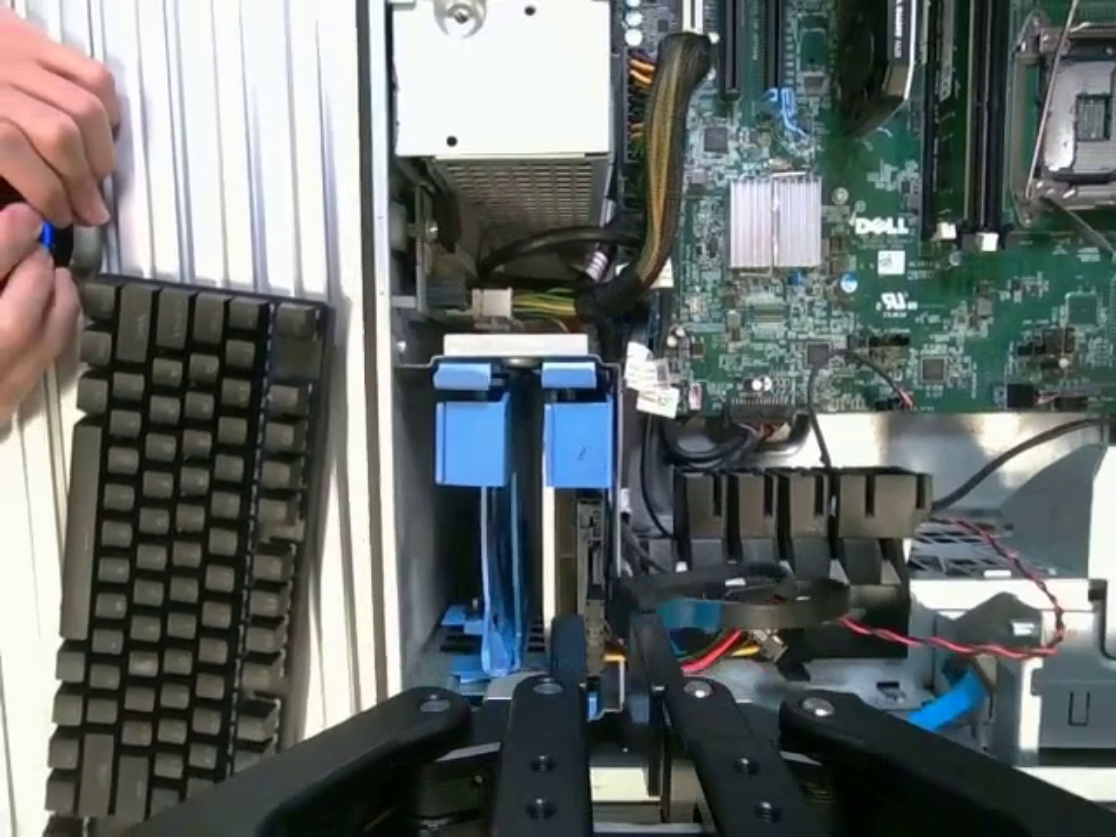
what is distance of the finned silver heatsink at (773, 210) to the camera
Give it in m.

about 0.334 m

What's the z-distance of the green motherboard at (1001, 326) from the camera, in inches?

about 13.5 in

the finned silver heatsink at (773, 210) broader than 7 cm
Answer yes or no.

no

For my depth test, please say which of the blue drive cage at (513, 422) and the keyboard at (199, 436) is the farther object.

the keyboard

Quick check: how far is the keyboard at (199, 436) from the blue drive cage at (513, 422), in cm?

about 20.2 cm

